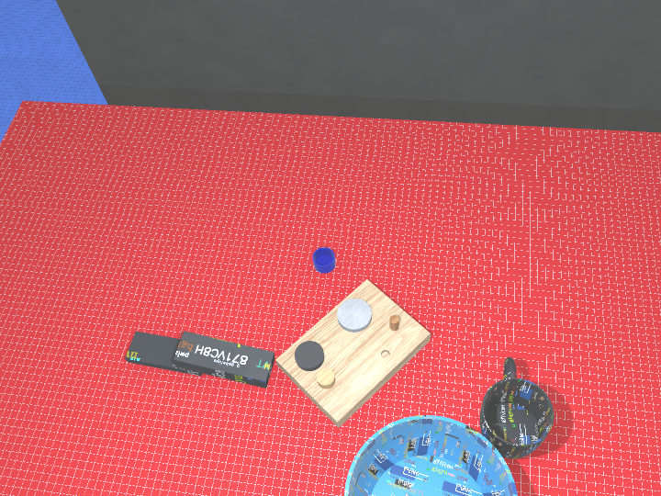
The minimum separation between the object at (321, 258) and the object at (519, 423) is 26.7 cm.
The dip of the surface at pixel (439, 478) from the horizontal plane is 0°.
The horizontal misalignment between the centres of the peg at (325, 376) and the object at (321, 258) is 18.4 cm.
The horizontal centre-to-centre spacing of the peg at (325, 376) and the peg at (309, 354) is 3.8 cm.
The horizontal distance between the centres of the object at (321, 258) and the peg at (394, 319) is 14.6 cm.
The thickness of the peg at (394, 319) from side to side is 1.2 cm.
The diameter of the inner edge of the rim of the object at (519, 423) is 7.5 cm.
